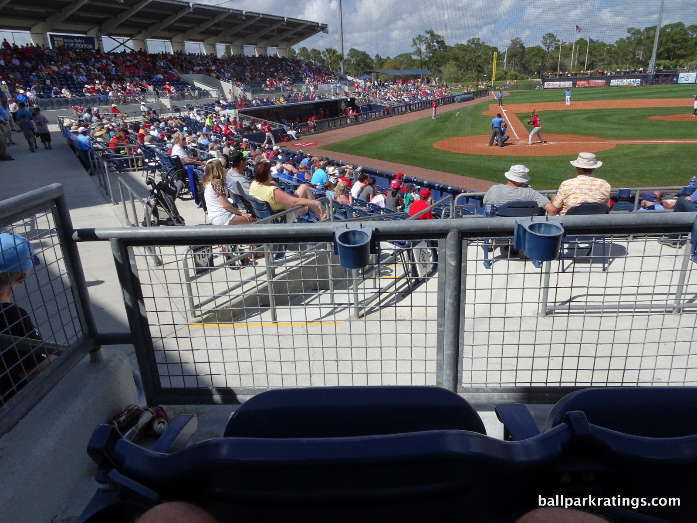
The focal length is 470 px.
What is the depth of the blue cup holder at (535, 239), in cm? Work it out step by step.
Edges: (514, 232), (564, 232)
Physical span ≈ 19.1 cm
Apparent span = 564 - 514 = 50 px
Distance from the camera = focal length · physical span / apparent span = 470 · 19.1 / 50 = 179.5 cm
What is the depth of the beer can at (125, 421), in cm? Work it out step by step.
Edges: (116, 427), (139, 406)
Physical span ≈ 14.1 cm
Apparent span = √((139 - 116)² + (427 - 406)²) = 31 px
Distance from the camera = focal length · physical span / apparent span = 470 · 14.1 / 31 = 213.8 cm
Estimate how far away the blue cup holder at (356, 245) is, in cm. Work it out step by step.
Edges: (353, 223), (353, 268)
Physical span ≈ 17.8 cm
Apparent span = 268 - 223 = 45 px
Distance from the camera = focal length · physical span / apparent span = 470 · 17.8 / 45 = 185.9 cm
